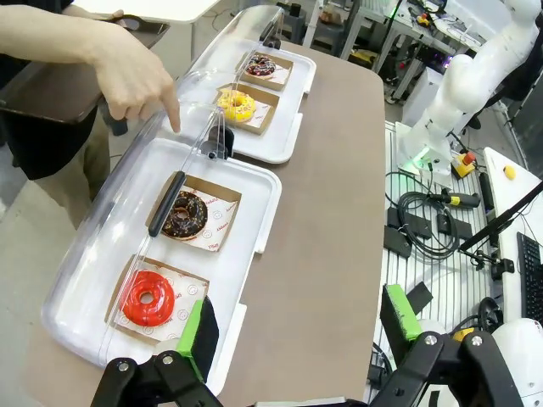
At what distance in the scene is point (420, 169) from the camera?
0.951 meters

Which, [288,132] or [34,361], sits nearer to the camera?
[34,361]

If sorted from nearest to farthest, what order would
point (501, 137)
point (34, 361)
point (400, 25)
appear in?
point (34, 361) → point (400, 25) → point (501, 137)

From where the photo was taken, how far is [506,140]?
8.846 ft

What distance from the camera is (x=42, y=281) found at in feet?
3.894

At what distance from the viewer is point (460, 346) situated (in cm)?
8.6

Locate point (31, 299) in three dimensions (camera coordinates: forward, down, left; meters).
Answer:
(1.134, 0.451, 1.171)

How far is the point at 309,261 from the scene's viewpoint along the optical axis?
572 millimetres

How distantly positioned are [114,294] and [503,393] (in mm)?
511

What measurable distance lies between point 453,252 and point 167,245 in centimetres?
77.2

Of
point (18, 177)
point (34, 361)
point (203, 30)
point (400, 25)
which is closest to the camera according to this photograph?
point (34, 361)

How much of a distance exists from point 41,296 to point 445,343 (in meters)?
1.633

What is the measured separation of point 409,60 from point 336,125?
6.757ft

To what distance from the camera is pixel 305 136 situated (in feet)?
2.407

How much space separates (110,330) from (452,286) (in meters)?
0.857

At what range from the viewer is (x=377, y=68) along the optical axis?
2292 millimetres

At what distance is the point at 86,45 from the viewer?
0.298 m

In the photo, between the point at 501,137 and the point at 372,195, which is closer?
the point at 372,195

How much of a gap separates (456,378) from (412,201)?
893mm

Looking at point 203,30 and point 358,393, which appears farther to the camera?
point 203,30

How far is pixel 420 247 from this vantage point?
78.3cm

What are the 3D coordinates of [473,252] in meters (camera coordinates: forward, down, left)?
(0.837, 0.144, -0.657)

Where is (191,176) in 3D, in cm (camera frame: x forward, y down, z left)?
(57.4, -5.9, 15.2)
